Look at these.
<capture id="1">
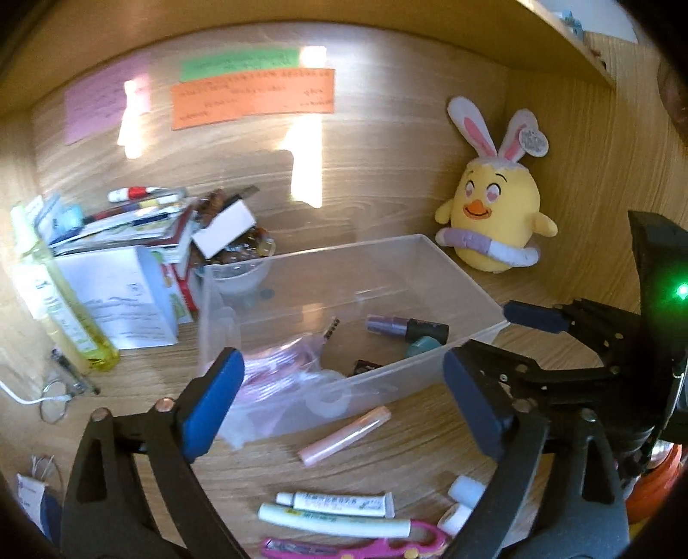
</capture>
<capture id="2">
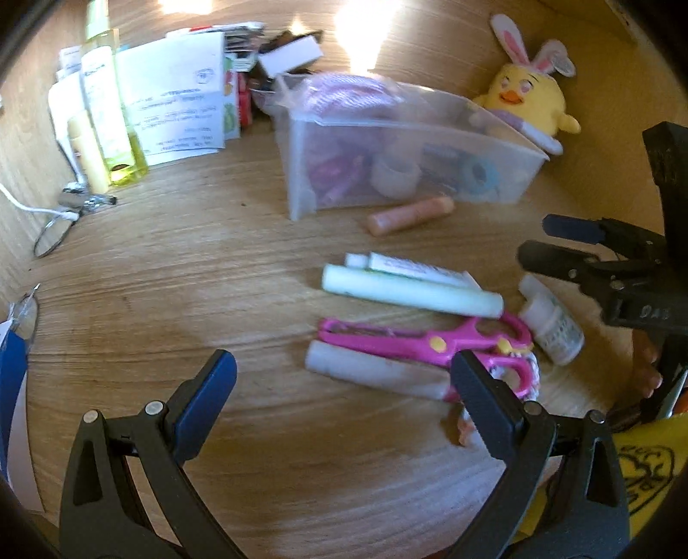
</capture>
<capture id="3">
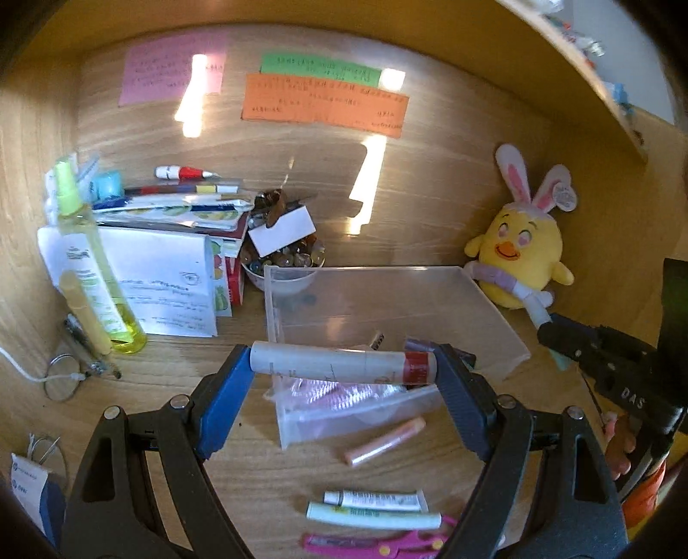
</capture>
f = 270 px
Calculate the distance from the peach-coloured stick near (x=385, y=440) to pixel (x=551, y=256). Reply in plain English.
The peach-coloured stick near (x=385, y=440) and pixel (x=551, y=256) sit about 35.5 cm from each other.
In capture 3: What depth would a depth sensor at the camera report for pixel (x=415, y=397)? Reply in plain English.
From where the picture was taken, pixel (x=415, y=397) is about 17.5 cm away.
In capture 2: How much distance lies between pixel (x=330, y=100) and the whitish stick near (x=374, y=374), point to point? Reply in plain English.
Between pixel (x=330, y=100) and the whitish stick near (x=374, y=374), the distance is 14.4 cm.
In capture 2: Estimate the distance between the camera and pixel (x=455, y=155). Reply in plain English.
Pixel (x=455, y=155) is at a depth of 17.2 cm.
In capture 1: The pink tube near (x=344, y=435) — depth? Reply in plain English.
Relative to the camera, the pink tube near (x=344, y=435) sits at a depth of 18.4 cm.
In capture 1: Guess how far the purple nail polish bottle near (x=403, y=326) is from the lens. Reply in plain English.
In camera coordinates, the purple nail polish bottle near (x=403, y=326) has a depth of 26.4 cm.
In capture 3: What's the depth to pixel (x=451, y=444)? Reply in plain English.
The distance from the camera to pixel (x=451, y=444) is 21.0 cm.
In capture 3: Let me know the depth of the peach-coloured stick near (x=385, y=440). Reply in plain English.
In camera coordinates, the peach-coloured stick near (x=385, y=440) has a depth of 20.1 cm.
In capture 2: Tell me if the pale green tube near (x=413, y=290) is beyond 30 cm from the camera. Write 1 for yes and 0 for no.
0
